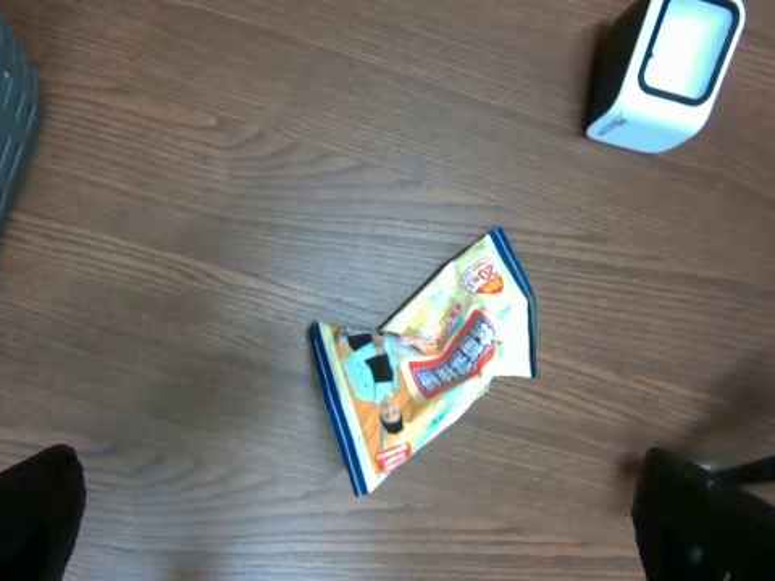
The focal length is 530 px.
By how much, and which way, is the yellow snack bag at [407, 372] off to the side of the gripper? Give it in millimeters. Answer: right: 45
The yellow snack bag — depth? Give it in millimeters. Digits only. Answer: 416
